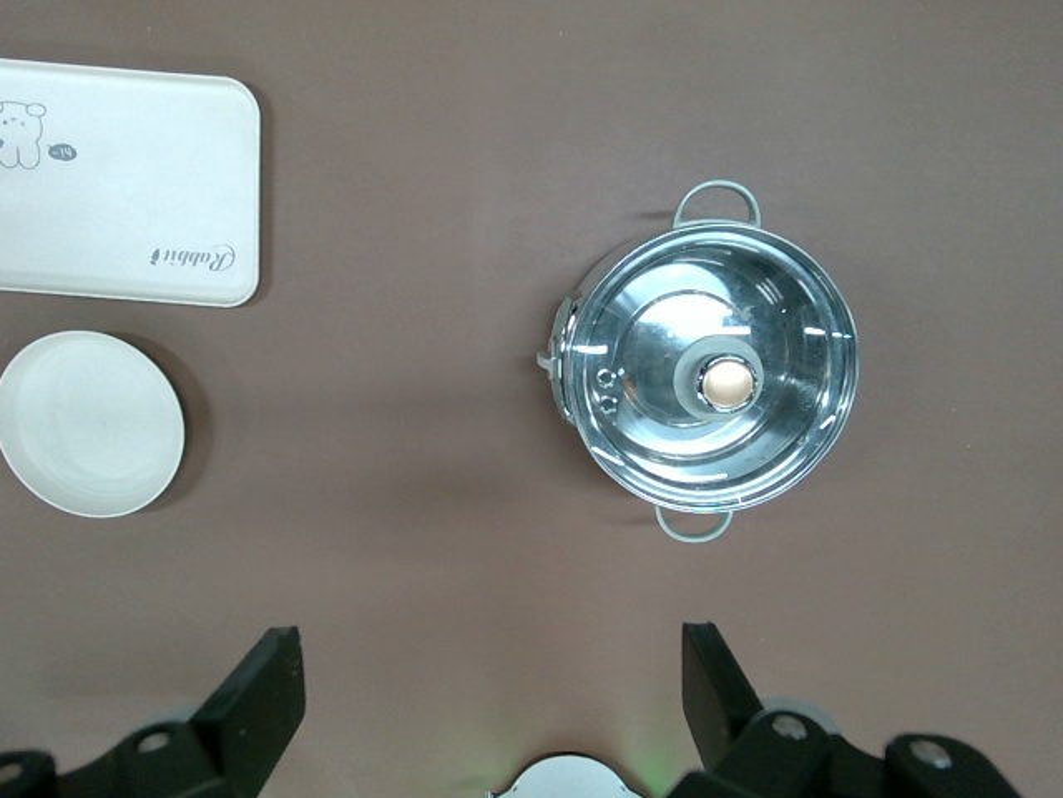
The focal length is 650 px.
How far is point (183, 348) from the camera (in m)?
0.671
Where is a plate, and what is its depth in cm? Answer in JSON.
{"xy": [90, 411], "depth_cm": 68.2}
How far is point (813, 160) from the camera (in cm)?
62.5
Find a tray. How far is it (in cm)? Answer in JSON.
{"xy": [130, 167], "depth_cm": 63.7}
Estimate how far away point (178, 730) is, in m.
0.107
